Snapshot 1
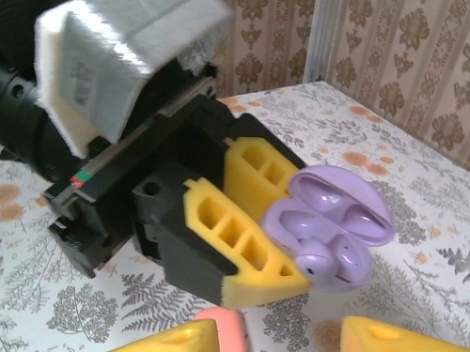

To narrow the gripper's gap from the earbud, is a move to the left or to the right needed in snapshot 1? Right
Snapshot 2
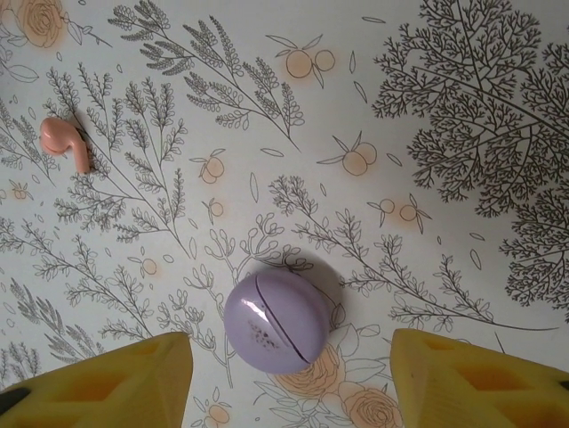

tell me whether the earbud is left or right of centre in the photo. Left
